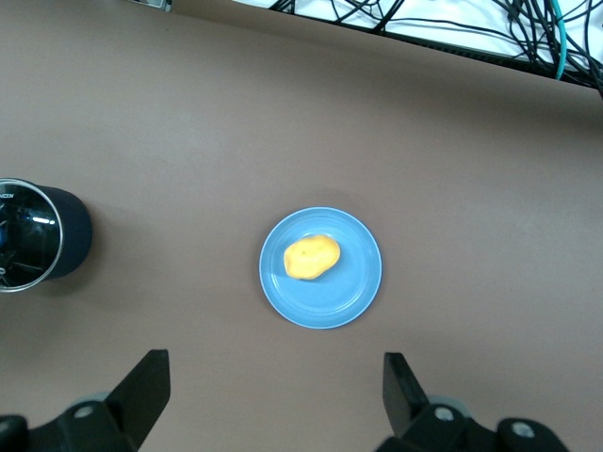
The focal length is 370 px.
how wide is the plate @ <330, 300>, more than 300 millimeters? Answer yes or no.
no
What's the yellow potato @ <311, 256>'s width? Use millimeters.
62 millimeters
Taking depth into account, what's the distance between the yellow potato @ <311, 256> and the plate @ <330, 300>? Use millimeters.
95 millimeters
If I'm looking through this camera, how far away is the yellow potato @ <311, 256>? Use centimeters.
56.5 centimeters
